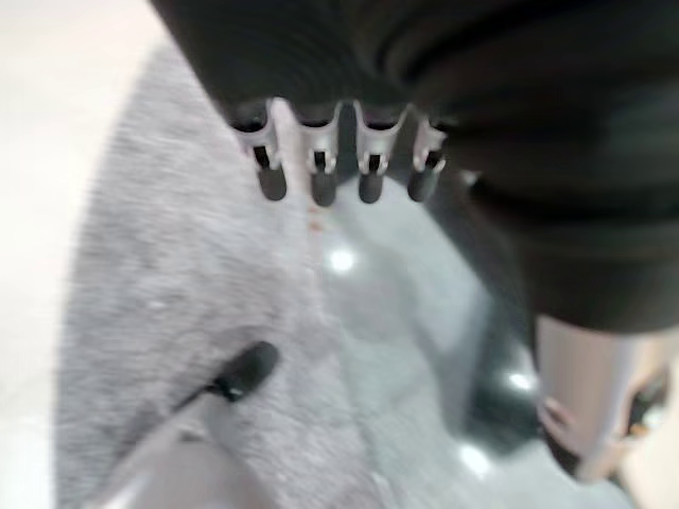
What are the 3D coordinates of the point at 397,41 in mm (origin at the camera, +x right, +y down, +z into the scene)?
(7, -35, 49)

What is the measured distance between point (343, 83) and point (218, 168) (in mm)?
686

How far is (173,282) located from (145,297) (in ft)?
0.166

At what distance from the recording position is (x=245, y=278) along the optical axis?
2.094 feet

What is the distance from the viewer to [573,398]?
60mm

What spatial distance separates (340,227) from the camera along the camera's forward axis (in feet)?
2.344

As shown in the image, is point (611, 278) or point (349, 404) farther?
point (349, 404)

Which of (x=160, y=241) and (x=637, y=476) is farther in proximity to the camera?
(x=160, y=241)

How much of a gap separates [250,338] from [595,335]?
24.23 inches

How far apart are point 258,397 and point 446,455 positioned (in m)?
0.388

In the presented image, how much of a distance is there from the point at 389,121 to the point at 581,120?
74 mm

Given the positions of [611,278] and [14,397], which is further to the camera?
[14,397]

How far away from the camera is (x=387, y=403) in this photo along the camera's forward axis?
0.654m

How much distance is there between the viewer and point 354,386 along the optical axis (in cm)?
64.5

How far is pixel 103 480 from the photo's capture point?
0.515 meters

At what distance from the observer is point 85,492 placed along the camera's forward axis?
50.6cm

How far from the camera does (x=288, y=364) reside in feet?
2.042

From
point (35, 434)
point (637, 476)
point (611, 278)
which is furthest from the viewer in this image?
point (35, 434)

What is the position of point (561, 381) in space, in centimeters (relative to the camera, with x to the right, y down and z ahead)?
(4.0, 2.0, 6.2)

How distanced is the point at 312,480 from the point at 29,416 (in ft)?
1.530

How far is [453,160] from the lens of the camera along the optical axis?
6.2 centimetres

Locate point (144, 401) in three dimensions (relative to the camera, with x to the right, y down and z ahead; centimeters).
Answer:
(-34.1, 21.4, 55.1)

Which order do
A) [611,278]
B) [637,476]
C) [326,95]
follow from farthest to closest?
1. [637,476]
2. [326,95]
3. [611,278]
